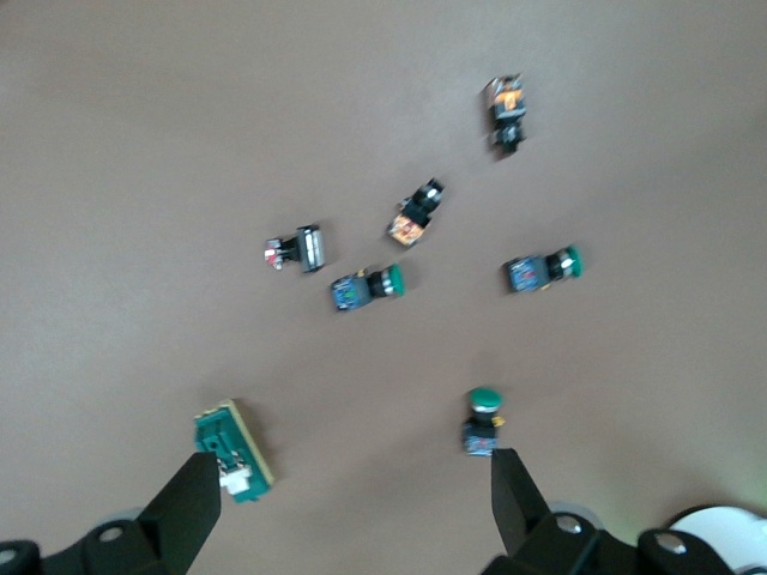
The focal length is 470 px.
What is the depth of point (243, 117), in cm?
50.9
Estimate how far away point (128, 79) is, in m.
0.50
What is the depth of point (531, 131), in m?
0.51
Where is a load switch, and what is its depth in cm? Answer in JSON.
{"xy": [236, 449], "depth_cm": 54.0}
